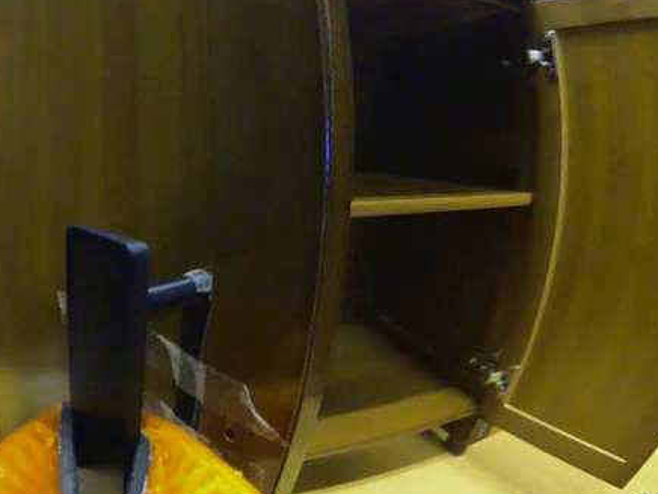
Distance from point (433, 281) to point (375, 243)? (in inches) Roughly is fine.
6 inches
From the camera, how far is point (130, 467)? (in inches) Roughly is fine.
4 inches
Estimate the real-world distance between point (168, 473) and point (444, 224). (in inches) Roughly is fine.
22 inches
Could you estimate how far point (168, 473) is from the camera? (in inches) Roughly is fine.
4 inches
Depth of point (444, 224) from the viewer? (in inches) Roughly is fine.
24 inches
